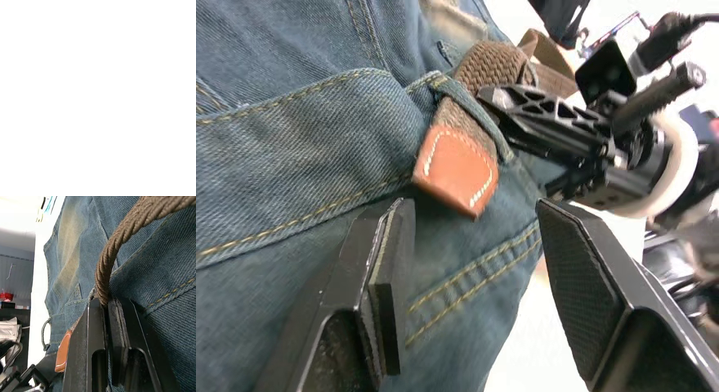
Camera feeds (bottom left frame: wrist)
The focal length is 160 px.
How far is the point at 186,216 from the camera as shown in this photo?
0.223 ft

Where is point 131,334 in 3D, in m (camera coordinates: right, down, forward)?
(0.013, 0.016, 0.062)

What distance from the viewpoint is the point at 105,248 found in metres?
0.07

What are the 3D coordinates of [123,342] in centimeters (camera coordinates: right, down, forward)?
(1.0, 1.8, 6.1)

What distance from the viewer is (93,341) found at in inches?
2.42

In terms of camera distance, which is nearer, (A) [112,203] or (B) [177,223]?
(B) [177,223]

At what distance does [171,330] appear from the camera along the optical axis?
0.255 feet

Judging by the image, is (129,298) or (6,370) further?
(6,370)

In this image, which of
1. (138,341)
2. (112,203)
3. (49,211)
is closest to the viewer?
(138,341)

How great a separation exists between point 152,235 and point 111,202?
7.5 cm

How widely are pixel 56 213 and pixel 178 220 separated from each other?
429 millimetres

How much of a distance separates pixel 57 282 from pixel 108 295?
20.1 cm

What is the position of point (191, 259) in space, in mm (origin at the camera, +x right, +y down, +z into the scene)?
(42, -16, 71)

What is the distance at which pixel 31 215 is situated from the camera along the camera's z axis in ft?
2.56

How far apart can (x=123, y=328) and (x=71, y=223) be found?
23.5 cm

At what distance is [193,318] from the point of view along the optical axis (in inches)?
2.75

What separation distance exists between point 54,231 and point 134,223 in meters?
0.34

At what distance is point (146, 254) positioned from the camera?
0.09 meters

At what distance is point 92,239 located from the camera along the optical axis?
0.16 metres

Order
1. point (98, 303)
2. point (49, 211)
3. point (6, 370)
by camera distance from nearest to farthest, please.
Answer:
point (98, 303), point (6, 370), point (49, 211)

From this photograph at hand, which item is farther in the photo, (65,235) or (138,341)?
(65,235)

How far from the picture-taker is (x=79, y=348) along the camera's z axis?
0.06m
